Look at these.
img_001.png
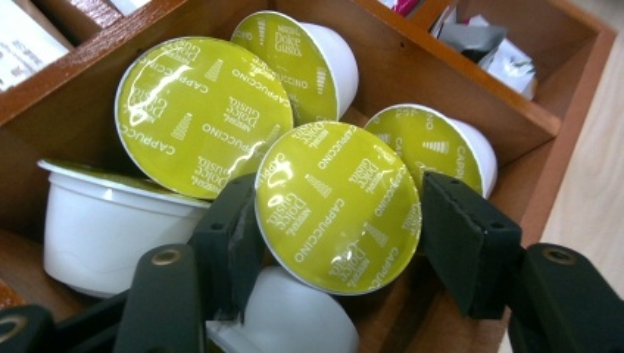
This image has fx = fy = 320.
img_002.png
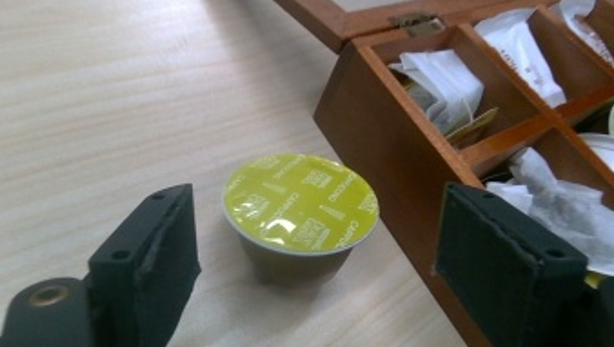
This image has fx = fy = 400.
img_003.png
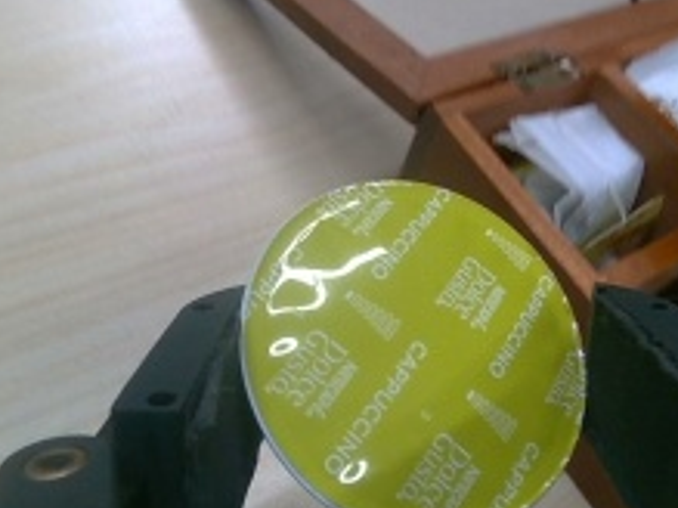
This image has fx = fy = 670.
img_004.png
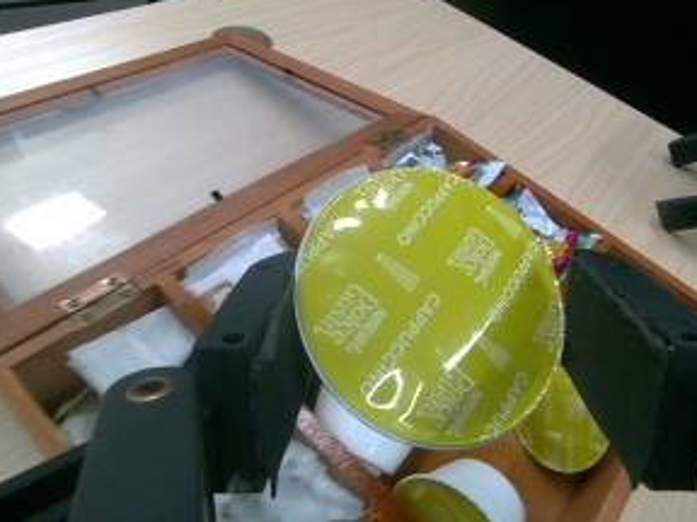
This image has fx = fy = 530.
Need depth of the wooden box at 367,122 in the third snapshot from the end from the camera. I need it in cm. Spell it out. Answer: seventeen centimetres
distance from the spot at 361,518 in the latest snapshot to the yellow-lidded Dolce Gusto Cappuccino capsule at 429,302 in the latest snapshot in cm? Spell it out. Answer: eleven centimetres
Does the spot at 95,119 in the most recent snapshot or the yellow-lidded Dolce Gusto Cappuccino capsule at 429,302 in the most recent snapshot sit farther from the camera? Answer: the spot at 95,119 in the most recent snapshot
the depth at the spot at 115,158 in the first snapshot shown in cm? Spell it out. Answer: eleven centimetres
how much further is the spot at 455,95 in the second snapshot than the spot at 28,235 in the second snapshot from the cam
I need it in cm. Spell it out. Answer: three centimetres
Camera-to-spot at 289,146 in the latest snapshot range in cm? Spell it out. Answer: thirty-six centimetres
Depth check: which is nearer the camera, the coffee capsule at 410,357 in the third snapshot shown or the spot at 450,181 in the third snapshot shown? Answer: the coffee capsule at 410,357 in the third snapshot shown
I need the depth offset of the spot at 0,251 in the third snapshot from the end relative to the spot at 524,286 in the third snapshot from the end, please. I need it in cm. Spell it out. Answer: six centimetres
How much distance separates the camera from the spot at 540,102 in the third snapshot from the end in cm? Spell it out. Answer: seventeen centimetres
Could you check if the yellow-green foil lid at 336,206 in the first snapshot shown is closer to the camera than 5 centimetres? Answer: no
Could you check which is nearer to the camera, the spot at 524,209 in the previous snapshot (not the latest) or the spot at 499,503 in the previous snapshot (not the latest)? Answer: the spot at 499,503 in the previous snapshot (not the latest)
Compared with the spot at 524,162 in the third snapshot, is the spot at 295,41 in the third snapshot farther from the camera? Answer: yes
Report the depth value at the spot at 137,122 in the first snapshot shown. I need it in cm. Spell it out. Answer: nine centimetres
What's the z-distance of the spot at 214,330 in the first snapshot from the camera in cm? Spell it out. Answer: six centimetres
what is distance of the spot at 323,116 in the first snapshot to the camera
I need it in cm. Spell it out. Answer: eleven centimetres
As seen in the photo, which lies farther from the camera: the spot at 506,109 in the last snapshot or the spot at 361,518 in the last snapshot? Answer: the spot at 506,109 in the last snapshot
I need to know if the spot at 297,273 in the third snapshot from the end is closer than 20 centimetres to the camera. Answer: yes
